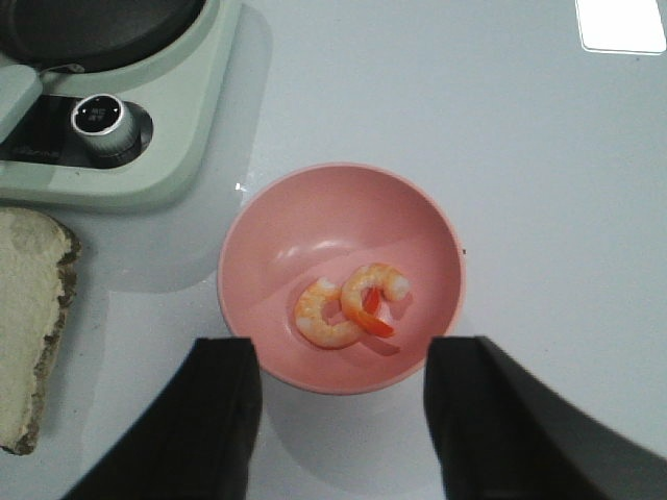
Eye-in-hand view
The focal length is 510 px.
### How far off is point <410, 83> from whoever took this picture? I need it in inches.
Its depth is about 16.2 in.

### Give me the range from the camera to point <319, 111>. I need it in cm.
40.1 cm from the camera.

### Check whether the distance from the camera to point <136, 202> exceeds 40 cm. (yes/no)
no

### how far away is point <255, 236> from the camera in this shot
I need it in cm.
I'd estimate 30.8 cm.

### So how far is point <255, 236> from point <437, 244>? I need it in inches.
Close to 4.3 in.

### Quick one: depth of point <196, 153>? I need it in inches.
Maybe 13.0 in.

